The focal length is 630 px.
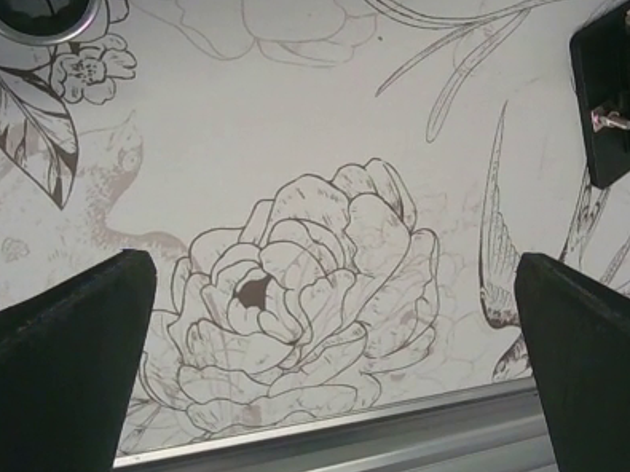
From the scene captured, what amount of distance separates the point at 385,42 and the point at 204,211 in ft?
0.29

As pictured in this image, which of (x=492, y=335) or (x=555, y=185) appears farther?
(x=492, y=335)

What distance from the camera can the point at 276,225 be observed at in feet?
0.79

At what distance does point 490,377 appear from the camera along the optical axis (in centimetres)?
34.3

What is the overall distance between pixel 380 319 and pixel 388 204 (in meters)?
0.06

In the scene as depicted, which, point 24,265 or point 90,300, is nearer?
point 90,300

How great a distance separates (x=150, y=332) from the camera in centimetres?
23.9

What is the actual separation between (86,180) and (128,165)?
1.4 centimetres

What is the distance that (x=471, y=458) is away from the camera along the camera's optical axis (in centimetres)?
37.0

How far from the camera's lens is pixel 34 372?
9.7cm

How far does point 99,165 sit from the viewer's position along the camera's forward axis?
0.658 ft

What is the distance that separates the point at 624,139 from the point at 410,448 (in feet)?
0.63

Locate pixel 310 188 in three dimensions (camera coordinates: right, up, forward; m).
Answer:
(-0.002, 0.018, 0.238)

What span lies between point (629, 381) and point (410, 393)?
235 millimetres

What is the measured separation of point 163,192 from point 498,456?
27.6 cm

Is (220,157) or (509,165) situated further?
(509,165)

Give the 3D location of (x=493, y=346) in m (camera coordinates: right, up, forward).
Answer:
(0.095, -0.058, 0.332)

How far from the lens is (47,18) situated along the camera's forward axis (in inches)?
6.77

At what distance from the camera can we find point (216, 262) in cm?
23.6

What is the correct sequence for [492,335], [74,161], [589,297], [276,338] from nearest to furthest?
1. [589,297]
2. [74,161]
3. [276,338]
4. [492,335]

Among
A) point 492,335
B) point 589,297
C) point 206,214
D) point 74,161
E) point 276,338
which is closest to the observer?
point 589,297

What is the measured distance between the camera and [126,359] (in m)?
0.14

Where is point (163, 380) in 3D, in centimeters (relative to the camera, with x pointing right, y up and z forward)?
(-5.9, -5.6, 25.2)
